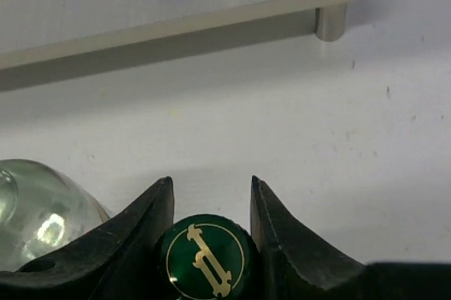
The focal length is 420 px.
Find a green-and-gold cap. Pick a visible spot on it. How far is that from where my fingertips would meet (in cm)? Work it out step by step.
Where the fingertips would meet: at (211, 192), depth: about 14.9 cm
Green-and-gold cap: at (209, 262), depth: about 10.1 cm
Forward = object depth - fingertip depth = 10.1 - 14.9 = -4.8 cm
Right of the fingertips: about 0.1 cm
Down from the fingertips: about 1.1 cm
Distance = sqrt(forward^2 + right^2 + down^2) = sqrt((-4.8)^2 + 0.1^2 + 1.1^2) = 4.9 cm
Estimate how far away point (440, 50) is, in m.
0.341
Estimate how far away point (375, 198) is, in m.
0.292
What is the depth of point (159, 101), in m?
0.360
